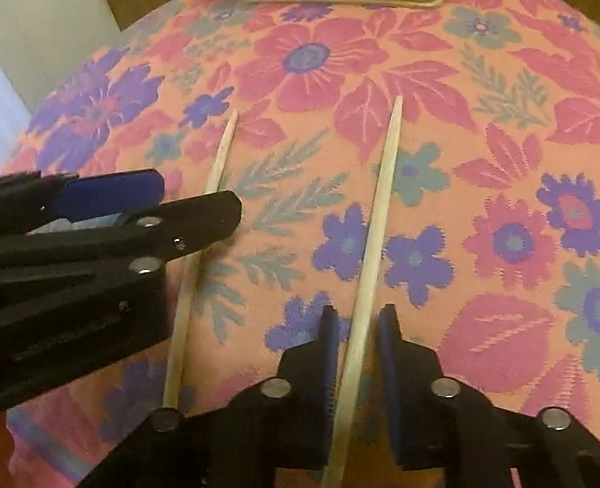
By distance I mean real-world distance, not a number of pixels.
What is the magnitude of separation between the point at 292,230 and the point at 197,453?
103mm

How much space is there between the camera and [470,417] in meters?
0.07

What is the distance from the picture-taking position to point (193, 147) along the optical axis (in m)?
0.20

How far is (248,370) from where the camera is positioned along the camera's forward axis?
0.13m

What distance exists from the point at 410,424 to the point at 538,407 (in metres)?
0.07

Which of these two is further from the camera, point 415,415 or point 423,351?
point 423,351

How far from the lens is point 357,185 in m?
0.16

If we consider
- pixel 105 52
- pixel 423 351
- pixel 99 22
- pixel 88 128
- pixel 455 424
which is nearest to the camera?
pixel 455 424

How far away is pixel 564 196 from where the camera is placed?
13.4 cm

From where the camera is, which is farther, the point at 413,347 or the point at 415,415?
the point at 413,347

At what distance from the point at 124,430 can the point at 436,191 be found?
0.17 meters

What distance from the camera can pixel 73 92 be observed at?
285mm

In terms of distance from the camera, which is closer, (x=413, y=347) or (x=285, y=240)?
(x=413, y=347)

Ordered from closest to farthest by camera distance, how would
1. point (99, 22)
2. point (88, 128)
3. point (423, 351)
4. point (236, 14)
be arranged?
point (423, 351)
point (88, 128)
point (236, 14)
point (99, 22)

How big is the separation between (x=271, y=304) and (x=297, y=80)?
0.14 meters

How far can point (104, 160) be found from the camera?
21.3 centimetres

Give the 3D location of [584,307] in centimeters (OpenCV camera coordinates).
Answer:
(11.2, 2.7, 11.0)

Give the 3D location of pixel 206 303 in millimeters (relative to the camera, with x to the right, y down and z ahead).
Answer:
(-40, 25, 148)

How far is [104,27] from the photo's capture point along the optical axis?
0.55 m

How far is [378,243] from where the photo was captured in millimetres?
140

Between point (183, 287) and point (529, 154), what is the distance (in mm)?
175

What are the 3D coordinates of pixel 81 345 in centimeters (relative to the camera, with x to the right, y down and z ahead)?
(-4.7, 2.1, 6.5)

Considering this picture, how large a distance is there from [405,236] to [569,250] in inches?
2.90
